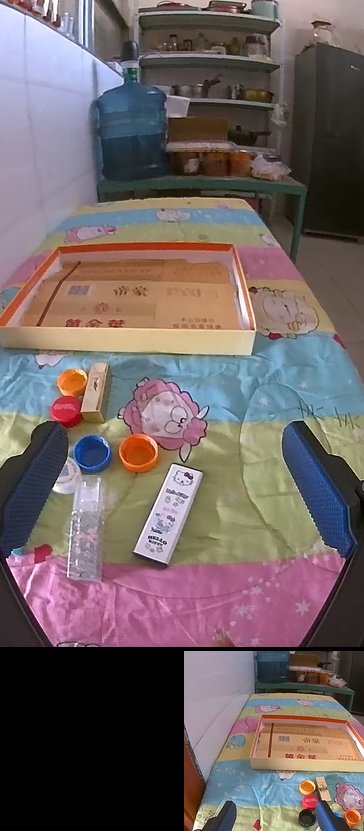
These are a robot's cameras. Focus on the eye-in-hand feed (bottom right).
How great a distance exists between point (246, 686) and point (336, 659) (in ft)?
5.717

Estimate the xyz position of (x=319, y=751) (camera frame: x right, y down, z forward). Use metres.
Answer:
(0.117, 0.025, 0.376)

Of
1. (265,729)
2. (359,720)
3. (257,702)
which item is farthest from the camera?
(359,720)

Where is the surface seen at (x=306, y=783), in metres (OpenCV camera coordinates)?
(0.065, 0.082, 0.285)

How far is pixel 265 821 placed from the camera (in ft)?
0.717

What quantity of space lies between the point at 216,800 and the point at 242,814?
0.062m

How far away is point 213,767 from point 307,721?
330mm

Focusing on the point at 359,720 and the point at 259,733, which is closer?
the point at 259,733

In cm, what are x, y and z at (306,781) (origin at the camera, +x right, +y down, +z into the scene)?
(6.5, 7.8, 28.4)

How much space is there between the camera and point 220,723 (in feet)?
1.315

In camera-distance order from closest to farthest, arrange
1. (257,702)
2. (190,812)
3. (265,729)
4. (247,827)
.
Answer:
(247,827)
(190,812)
(265,729)
(257,702)

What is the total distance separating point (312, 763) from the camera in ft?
1.003

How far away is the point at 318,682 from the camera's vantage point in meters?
1.160

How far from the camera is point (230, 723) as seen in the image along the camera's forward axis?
0.496 metres

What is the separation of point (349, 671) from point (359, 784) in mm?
2058

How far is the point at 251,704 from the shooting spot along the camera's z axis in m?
0.693

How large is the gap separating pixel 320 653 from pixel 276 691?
1.447 meters

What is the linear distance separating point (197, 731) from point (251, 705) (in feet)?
1.461

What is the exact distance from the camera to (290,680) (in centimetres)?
116.7

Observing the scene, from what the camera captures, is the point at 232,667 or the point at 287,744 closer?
the point at 287,744

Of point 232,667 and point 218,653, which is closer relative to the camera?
point 218,653

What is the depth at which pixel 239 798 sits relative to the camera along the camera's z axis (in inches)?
10.09

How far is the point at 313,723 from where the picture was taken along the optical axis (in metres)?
0.501
